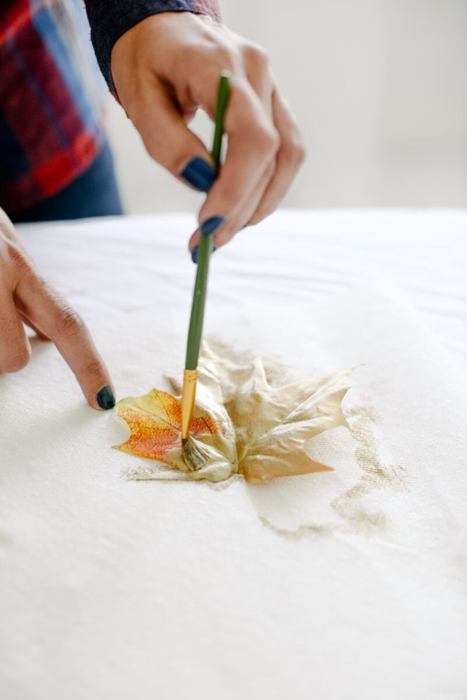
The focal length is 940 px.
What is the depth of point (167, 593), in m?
0.34
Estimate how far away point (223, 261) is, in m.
0.61
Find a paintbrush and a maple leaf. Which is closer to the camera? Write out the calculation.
Paintbrush: pixel (199, 297), depth ≈ 38.9 cm
Maple leaf: pixel (234, 424), depth ≈ 43.1 cm
Depths: 38.9 < 43.1
Closer to the camera: paintbrush
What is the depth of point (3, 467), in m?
0.40
